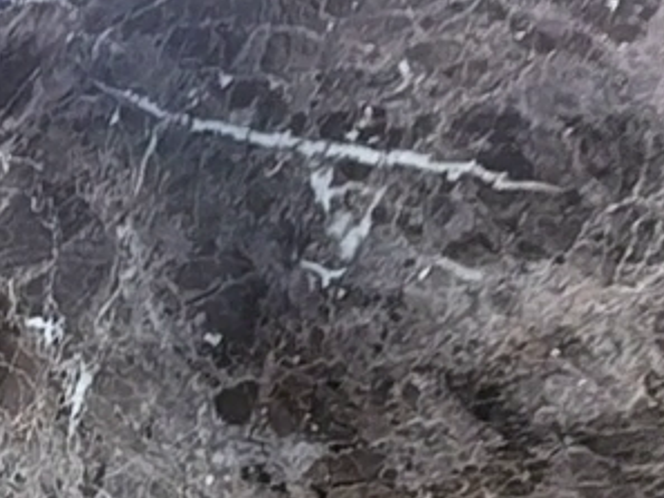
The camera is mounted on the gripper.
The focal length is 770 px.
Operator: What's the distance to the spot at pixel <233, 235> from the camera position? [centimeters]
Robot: 28.4 centimeters
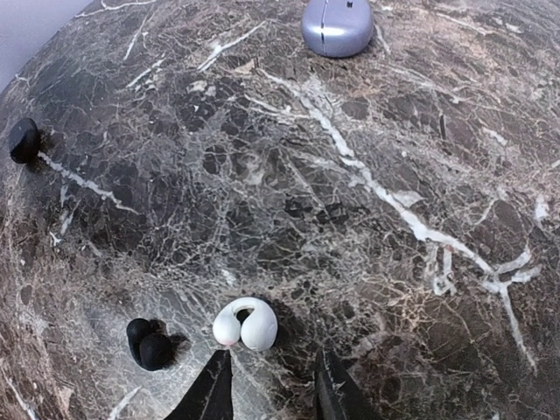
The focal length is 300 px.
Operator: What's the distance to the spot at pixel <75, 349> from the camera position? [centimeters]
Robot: 13.9 centimeters
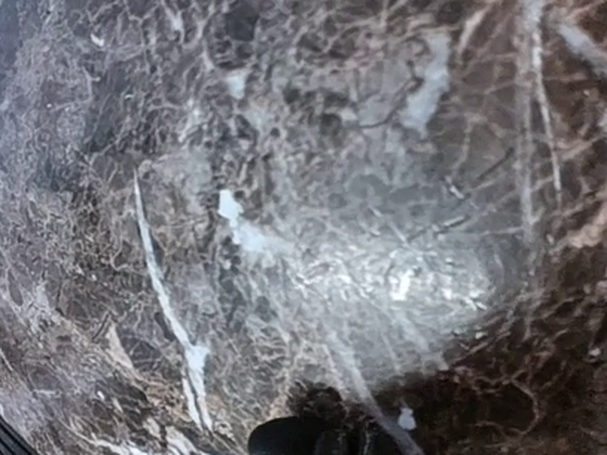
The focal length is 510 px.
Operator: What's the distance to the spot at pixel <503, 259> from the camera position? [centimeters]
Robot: 7.2 centimeters
